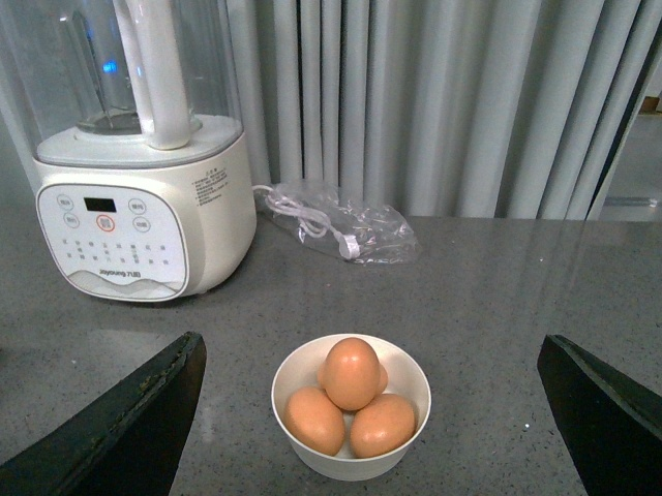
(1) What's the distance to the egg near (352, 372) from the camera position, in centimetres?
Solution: The camera is 29.2 centimetres from the egg near (352, 372).
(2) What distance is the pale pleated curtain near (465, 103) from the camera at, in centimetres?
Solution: Looks like 61.2 centimetres.
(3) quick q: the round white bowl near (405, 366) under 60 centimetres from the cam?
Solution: yes
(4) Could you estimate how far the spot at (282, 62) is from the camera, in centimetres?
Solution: Somewhere near 55.8 centimetres.
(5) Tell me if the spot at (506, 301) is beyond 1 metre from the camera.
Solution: no
